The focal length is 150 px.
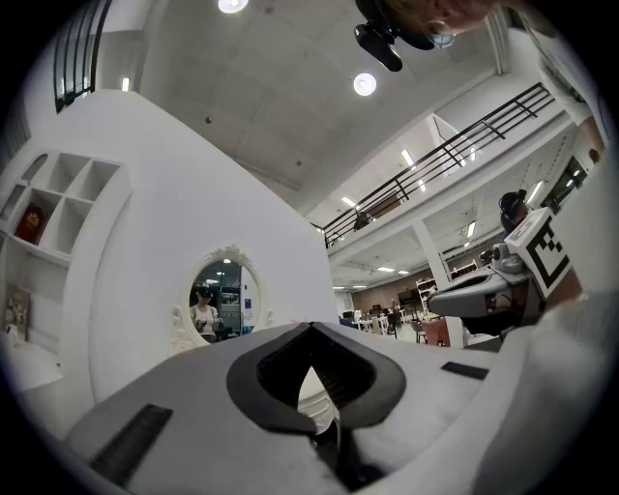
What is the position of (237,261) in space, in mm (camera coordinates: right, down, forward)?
(-522, 103, 981)

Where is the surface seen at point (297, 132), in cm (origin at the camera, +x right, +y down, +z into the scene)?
(-38.2, -340.4, 368.0)

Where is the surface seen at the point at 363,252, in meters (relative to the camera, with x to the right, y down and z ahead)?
(1.470, 0.157, 3.917)

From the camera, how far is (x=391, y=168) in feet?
14.82

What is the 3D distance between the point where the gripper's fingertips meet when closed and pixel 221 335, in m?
0.95

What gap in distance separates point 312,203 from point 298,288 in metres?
4.47

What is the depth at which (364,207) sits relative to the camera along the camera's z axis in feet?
12.71

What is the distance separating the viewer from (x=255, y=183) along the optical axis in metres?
1.44

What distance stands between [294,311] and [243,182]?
1315mm

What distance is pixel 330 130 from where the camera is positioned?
363.0cm

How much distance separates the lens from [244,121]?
3.21 m

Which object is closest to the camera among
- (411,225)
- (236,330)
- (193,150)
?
(236,330)

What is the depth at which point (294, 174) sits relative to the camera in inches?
193.87

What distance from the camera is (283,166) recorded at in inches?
181.54

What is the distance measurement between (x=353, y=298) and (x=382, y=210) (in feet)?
14.05

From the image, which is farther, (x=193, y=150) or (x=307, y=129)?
(x=307, y=129)

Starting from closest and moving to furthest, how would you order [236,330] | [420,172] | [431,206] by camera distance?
1. [236,330]
2. [431,206]
3. [420,172]

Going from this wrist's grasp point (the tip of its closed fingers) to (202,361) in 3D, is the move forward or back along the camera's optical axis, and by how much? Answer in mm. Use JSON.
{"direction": "back", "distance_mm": 65}

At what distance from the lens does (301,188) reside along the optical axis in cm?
540.4

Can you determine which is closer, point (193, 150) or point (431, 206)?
point (193, 150)

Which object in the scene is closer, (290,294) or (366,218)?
(290,294)

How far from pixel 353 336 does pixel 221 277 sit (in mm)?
1027

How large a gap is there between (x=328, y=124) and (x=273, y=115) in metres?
1.59

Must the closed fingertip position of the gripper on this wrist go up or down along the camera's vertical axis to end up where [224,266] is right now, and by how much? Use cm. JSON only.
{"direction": "down", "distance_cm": 8.0}

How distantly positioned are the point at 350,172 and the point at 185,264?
515.2 centimetres

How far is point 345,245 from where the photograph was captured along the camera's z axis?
12.855 feet

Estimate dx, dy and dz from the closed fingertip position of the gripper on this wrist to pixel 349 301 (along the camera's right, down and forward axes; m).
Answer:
(1.729, 2.336, 5.998)
